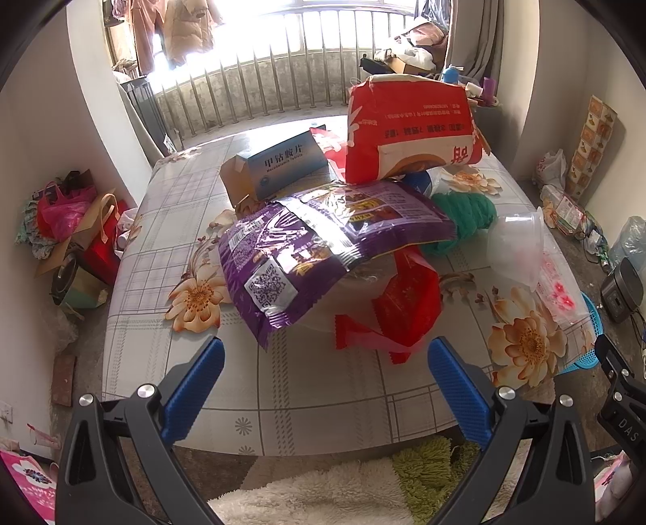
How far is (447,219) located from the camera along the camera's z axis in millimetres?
165

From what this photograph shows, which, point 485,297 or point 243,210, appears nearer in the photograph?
point 485,297

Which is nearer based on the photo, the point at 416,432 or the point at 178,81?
the point at 416,432

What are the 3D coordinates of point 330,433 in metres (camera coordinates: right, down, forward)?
(0.005, 0.123, 0.161)

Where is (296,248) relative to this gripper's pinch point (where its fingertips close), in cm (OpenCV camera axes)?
(-1.5, -4.8, 1.2)

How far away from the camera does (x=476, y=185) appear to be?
1.073 feet

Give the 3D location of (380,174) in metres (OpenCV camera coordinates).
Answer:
(0.049, -0.084, 0.197)

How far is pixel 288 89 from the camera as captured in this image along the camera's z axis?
5.912 ft

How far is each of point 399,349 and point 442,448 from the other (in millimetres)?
101

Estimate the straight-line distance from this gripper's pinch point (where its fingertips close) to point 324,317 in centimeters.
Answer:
8.9

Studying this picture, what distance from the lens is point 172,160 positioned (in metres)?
0.483

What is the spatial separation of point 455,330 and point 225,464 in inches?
9.54

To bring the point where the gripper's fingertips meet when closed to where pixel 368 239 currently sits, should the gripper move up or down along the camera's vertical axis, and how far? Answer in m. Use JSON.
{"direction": "up", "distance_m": 0.052}

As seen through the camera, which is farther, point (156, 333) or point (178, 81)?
point (178, 81)

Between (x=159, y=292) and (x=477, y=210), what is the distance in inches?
14.52

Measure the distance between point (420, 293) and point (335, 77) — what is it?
2396 mm

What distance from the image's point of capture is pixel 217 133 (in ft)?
6.064

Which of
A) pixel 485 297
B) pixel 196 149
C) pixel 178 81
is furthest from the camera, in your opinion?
pixel 178 81

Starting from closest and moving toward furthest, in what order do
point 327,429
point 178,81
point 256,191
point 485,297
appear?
point 327,429
point 485,297
point 256,191
point 178,81

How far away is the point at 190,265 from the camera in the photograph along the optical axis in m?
0.271

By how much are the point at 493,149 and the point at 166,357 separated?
167.2 cm

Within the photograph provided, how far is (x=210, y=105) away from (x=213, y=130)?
0.264m

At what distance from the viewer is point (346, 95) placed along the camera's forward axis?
6.270 feet

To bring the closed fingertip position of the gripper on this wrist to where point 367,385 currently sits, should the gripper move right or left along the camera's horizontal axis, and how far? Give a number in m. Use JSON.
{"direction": "right", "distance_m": 0.036}

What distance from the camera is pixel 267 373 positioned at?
193 millimetres

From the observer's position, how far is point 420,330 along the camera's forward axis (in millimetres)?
168

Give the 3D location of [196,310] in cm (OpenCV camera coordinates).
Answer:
(-13.1, 4.1, 23.2)
